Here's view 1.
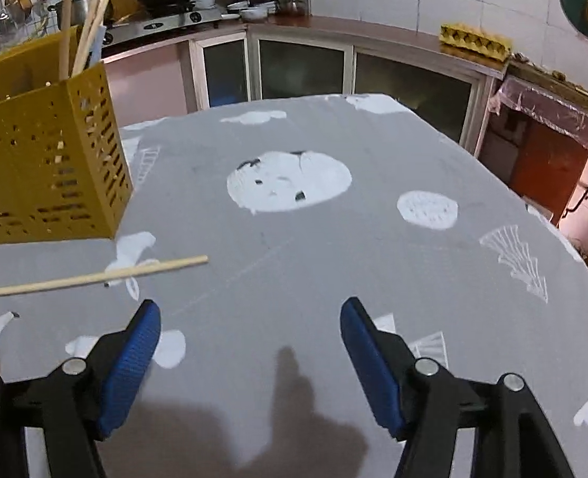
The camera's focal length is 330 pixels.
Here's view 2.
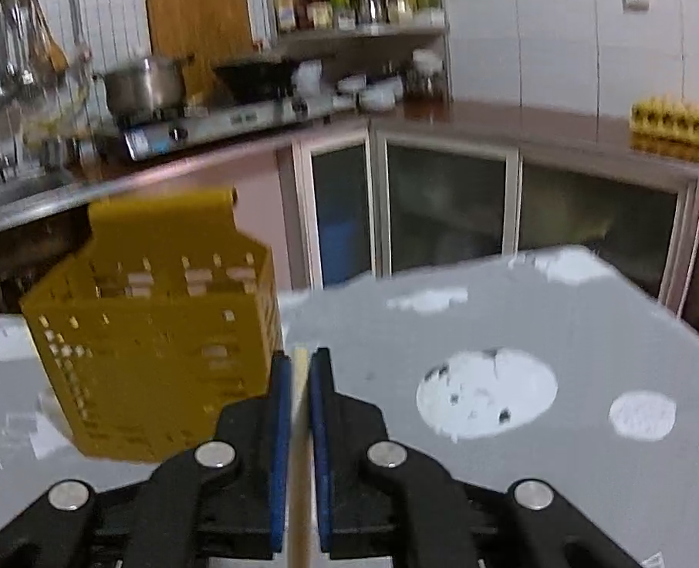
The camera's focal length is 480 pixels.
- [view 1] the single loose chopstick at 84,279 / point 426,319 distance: 235 mm
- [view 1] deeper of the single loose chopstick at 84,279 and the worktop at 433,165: the worktop
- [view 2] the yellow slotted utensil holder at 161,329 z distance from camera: 248 mm
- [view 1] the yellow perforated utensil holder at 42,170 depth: 183 mm
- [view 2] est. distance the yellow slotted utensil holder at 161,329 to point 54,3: 1568 mm
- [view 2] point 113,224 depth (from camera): 296 mm
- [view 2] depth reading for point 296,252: 1553 mm
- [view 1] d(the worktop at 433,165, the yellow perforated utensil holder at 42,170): 365 mm
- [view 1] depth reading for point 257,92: 1465 mm
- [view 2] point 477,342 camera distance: 406 mm
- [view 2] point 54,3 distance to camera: 1150 mm
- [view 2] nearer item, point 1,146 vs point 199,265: point 199,265
